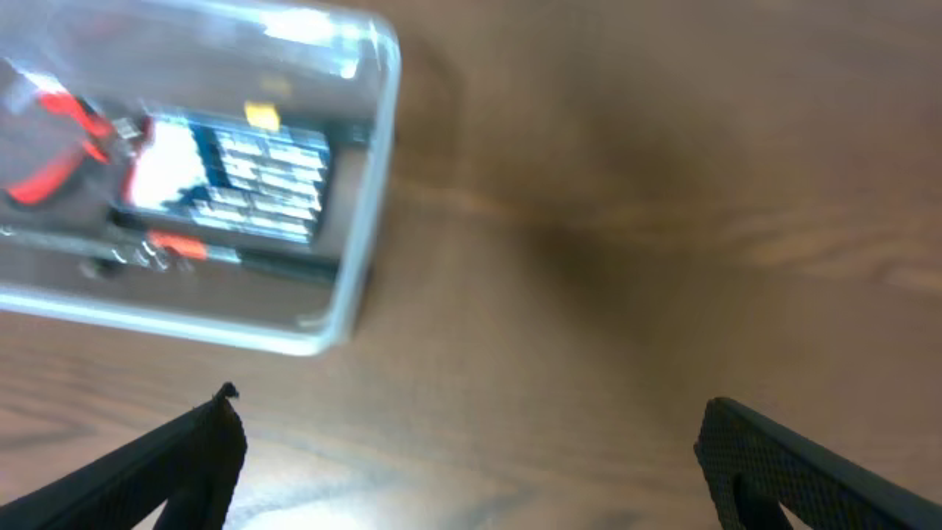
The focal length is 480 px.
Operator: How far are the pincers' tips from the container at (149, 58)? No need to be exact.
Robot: around 13 inches
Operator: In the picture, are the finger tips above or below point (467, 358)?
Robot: below
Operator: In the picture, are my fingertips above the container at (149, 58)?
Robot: no
